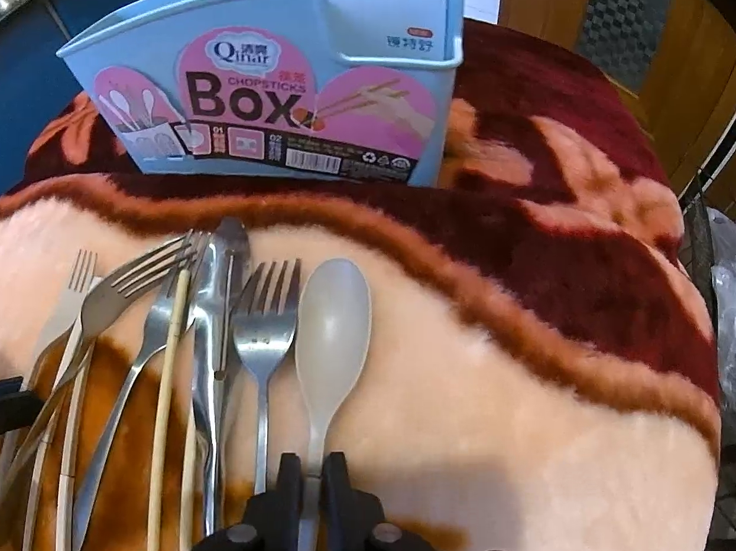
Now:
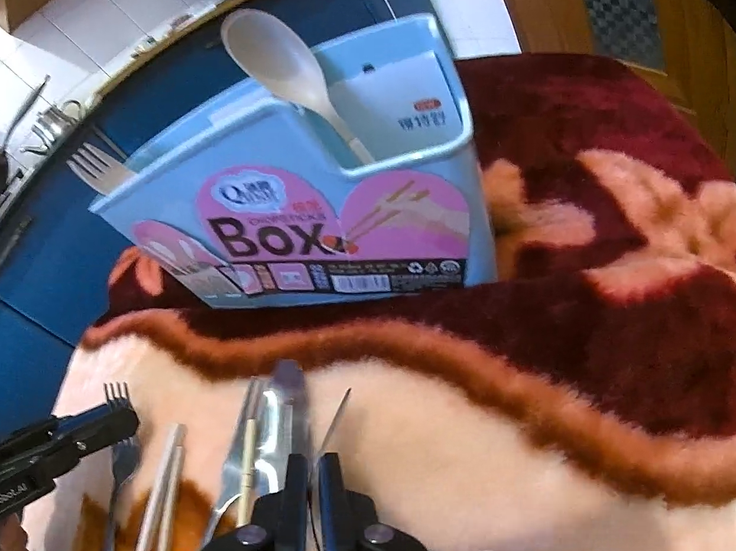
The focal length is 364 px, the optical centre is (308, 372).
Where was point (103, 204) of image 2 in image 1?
[73, 47]
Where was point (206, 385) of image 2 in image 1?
[134, 240]
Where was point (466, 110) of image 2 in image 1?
[459, 45]
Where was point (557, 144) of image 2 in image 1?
[513, 102]
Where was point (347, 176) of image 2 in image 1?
[342, 60]
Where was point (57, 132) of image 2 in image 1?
[3, 7]
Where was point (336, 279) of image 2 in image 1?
[290, 152]
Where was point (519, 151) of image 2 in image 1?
[476, 97]
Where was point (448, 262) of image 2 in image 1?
[400, 159]
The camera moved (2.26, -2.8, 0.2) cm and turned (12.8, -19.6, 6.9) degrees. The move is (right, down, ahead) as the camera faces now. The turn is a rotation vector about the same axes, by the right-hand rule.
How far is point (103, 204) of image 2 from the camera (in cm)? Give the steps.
Match in image 1: (73, 47)
Lens distortion: too large to triangulate
Depth by eye ≈ 15.4 cm
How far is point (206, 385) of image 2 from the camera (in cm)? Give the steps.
Match in image 1: (134, 240)
Lens distortion: too large to triangulate
Depth by eye ≈ 19.8 cm
